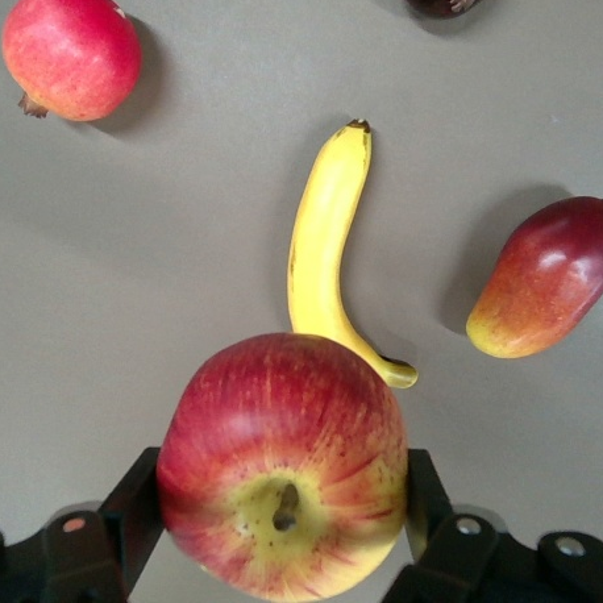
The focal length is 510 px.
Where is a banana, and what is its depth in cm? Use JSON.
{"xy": [341, 167], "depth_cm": 32.3}
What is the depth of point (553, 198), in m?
0.352
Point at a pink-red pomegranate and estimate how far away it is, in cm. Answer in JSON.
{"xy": [71, 46], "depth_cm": 28.6}
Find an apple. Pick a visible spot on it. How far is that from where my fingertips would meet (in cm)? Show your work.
Where the fingertips would meet: at (285, 485), depth ≈ 16.4 cm
Apple: at (282, 468), depth ≈ 12.9 cm
Ahead = object depth - fingertip depth = 12.9 - 16.4 = -3.5 cm
Right of the fingertips ≈ 0.1 cm
Down from the fingertips ≈ -1.8 cm
Total distance = √(ahead² + right² + down²) = √((-3.5)² + 0.1² + (-1.8)²) = 3.9 cm
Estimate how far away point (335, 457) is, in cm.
12.9
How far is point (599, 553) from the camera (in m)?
0.099
